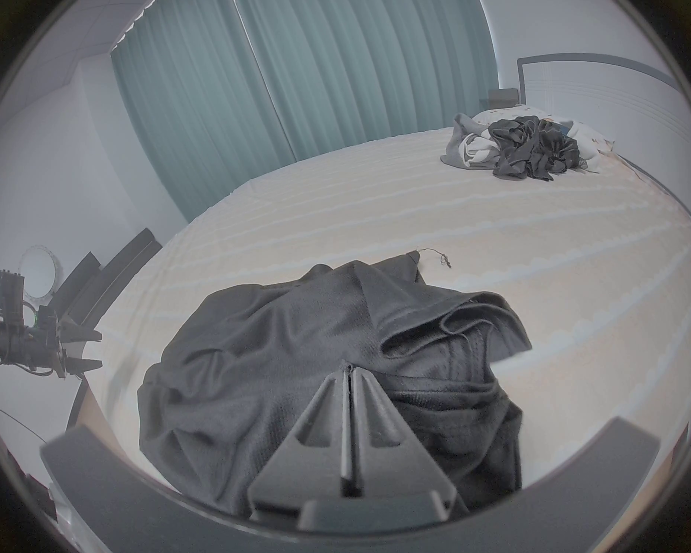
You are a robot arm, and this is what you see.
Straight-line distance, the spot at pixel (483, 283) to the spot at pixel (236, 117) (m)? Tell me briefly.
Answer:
roughly 1.931 m
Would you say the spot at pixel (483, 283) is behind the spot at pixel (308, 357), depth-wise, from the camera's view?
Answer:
Yes
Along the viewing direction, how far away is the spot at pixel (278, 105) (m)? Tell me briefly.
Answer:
I'd say 1.108 m.
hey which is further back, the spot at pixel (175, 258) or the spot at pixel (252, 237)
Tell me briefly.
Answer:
The spot at pixel (175, 258) is the farther one.
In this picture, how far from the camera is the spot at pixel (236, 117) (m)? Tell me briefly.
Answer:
Looks like 1.151 m.
